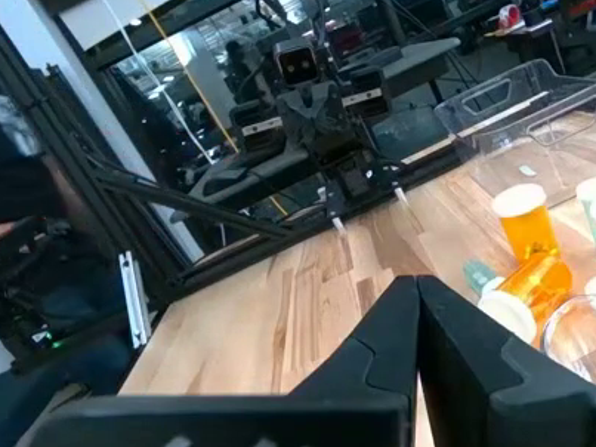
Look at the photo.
* **pixel (334, 253) observed depth:** 661 millimetres.
* **sensor-to-pixel (453, 299) distance:** 87 millimetres.
* **depth offset pixel (544, 148) relative to pixel (447, 363):** 374 millimetres.
* **pixel (584, 17) z distance from camera:** 2008 millimetres.
* **lens-to-pixel (484, 196) distance:** 580 millimetres.
